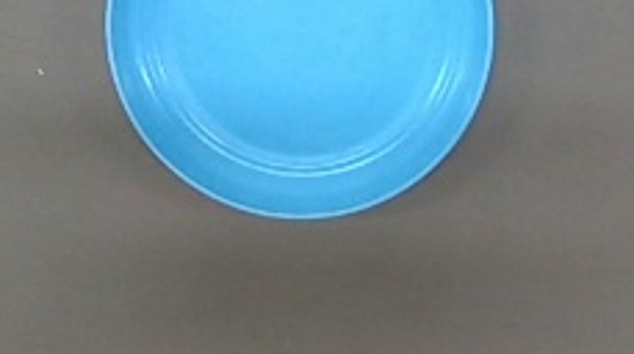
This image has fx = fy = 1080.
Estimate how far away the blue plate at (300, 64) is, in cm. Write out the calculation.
True size ≈ 19.7 cm
Opposite edges: (106, 27), (494, 27)
Apparent size = 494 - 106 = 388 px
Distance from the camera = focal length × true size / apparent size = 1080 × 19.7 / 388 = 54.8 cm
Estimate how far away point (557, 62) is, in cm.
57.3
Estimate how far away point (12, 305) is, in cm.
59.3
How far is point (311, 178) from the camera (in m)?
0.567
